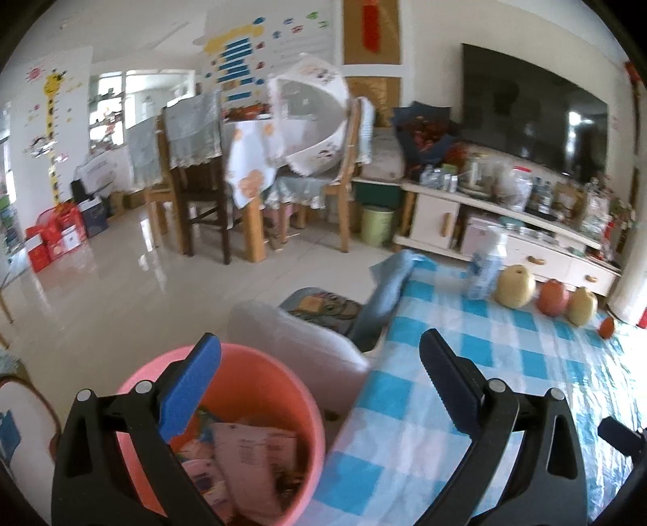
Is it more than 110 in from the camera to the point at column 130, row 245? no
From this vantage point, how far off is the pink bin seen at column 251, row 409? Reply in plain English. Answer 'N/A' if you can't see it. Depth: 10.3 in.
Compare the depth of the point at column 415, row 382 and the point at column 525, row 316. Which is farther? Reply in plain English. Looks like the point at column 525, row 316.
